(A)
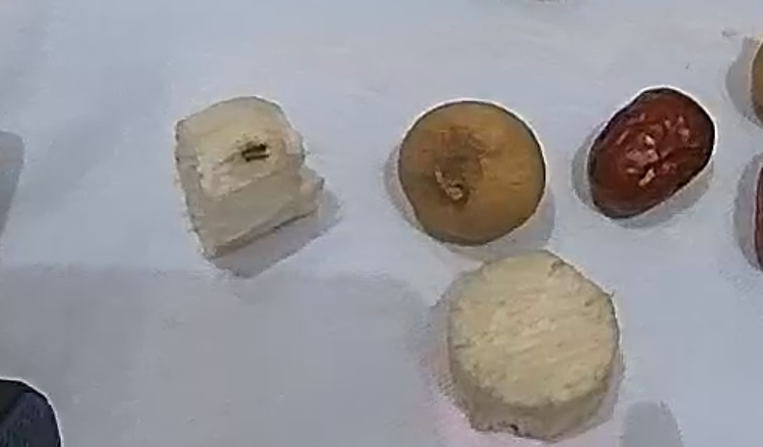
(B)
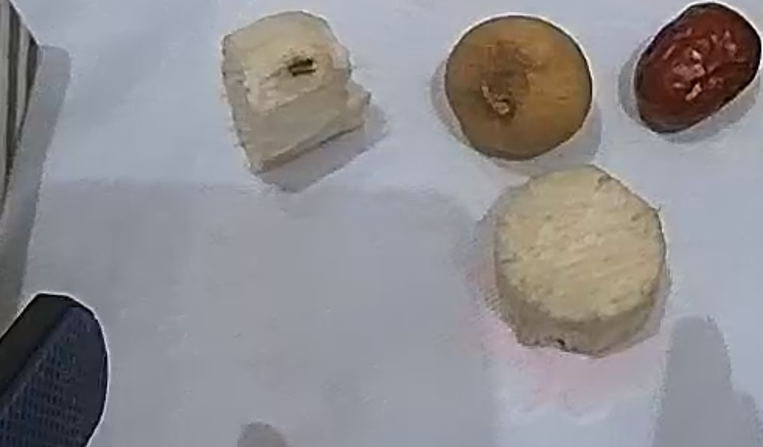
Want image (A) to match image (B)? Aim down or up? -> down
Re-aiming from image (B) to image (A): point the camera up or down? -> up
